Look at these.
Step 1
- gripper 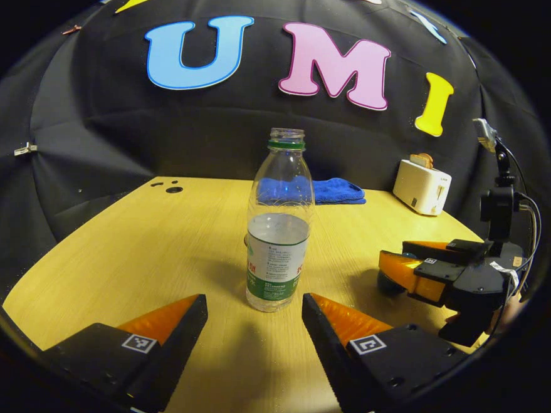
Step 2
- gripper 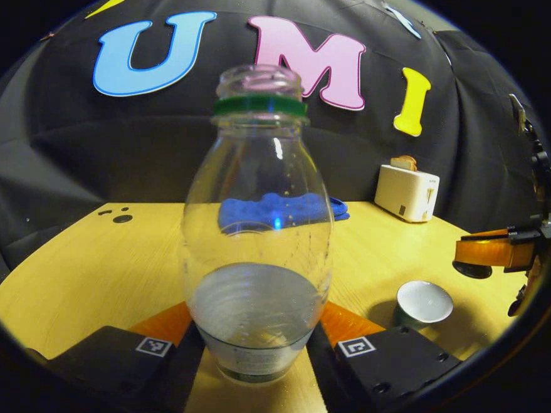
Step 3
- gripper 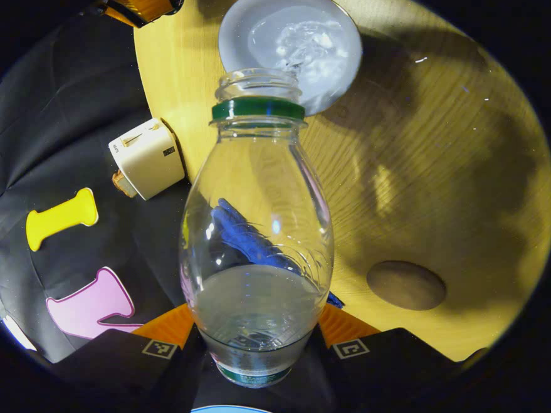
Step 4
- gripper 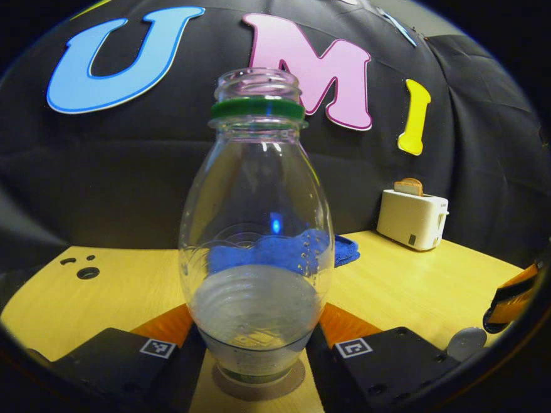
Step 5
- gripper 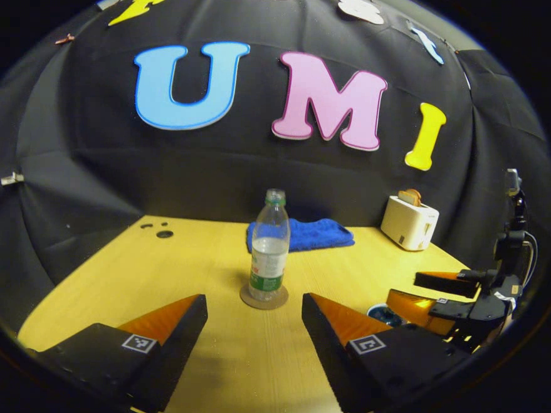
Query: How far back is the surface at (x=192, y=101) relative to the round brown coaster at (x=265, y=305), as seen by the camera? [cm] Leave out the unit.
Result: 4.2
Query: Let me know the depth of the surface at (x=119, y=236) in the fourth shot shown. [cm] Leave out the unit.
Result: 15.4
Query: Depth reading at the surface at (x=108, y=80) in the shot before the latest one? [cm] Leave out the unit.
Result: 8.7
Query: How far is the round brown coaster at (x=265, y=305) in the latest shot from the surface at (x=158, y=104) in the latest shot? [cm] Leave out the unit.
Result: 28.6
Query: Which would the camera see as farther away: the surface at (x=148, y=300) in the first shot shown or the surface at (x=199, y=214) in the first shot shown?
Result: surface at (x=199, y=214) in the first shot shown
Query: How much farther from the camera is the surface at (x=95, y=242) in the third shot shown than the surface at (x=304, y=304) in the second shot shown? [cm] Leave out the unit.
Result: 26.3
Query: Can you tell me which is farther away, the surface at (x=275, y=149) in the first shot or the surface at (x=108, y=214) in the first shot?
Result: surface at (x=108, y=214) in the first shot
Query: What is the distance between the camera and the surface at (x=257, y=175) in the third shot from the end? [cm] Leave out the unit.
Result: 6.6
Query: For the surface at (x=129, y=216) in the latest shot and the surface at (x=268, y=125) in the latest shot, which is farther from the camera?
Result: surface at (x=129, y=216) in the latest shot
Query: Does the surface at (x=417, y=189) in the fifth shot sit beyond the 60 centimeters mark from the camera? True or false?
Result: false
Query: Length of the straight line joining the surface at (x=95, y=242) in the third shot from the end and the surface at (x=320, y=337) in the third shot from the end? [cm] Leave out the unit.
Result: 53.1
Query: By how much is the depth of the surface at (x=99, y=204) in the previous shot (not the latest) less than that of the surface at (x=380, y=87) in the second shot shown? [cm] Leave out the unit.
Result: 32.2
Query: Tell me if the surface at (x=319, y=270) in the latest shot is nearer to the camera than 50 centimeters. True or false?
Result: true
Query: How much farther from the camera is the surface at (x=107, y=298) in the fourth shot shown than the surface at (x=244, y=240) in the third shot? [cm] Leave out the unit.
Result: 2.6
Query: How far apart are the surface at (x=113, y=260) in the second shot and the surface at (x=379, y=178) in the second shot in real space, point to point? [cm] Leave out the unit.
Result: 77.4
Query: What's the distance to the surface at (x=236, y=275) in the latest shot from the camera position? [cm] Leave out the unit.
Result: 19.3
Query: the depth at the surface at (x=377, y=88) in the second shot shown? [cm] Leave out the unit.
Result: 45.6
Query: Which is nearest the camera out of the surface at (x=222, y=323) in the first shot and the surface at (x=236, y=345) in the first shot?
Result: surface at (x=236, y=345) in the first shot
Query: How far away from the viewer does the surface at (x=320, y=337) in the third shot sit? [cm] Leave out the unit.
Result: 7.8
